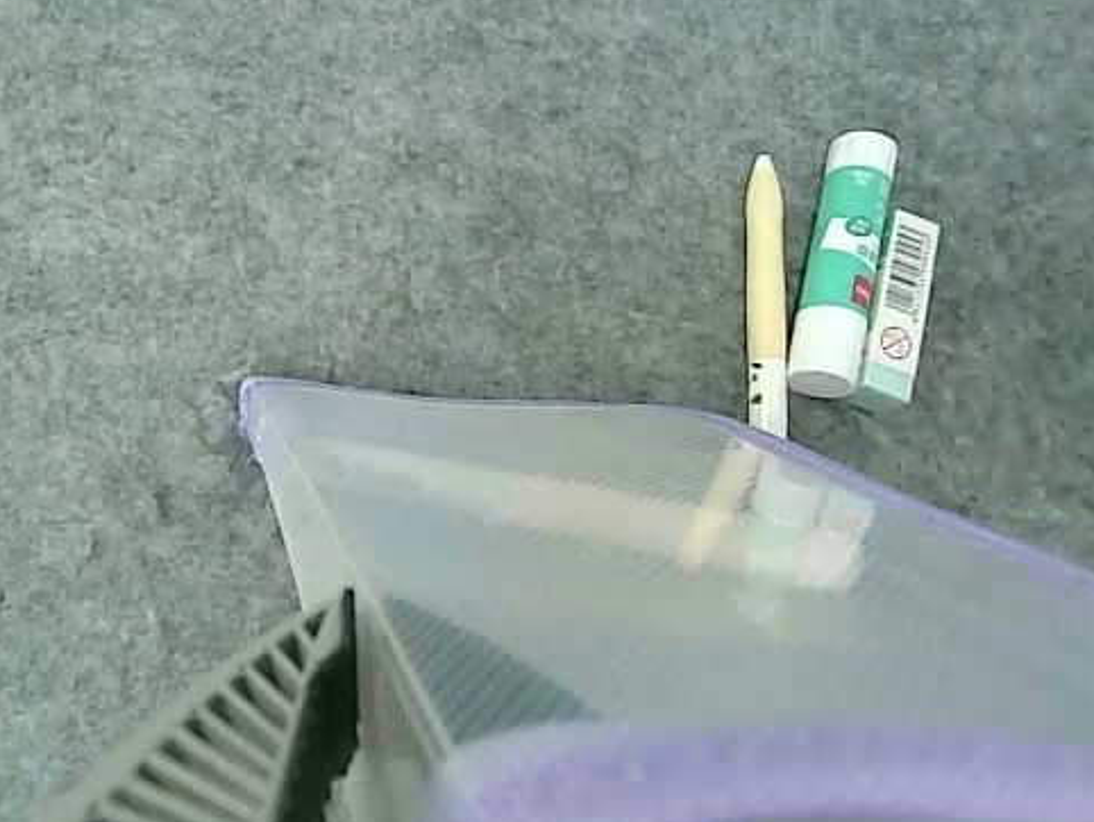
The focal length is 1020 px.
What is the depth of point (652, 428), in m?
0.293
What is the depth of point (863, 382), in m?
0.298
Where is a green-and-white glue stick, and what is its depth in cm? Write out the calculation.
Pixel: (838, 284)
Edges: (817, 397), (867, 131)
Size in pixels = √((867 - 817)² + (397 - 131)²) = 271 px
True size ≈ 8.6 cm
Distance from the camera = focal length · true size / size in pixels = 1020 · 8.6 / 271 = 32.4 cm
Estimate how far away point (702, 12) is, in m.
0.329
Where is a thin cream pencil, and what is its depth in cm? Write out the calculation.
Pixel: (761, 194)
Edges: (764, 155), (768, 430)
Size in pixels = √((768 - 764)² + (430 - 155)²) = 275 px
True size ≈ 8.8 cm
Distance from the camera = focal length · true size / size in pixels = 1020 · 8.8 / 275 = 32.6 cm
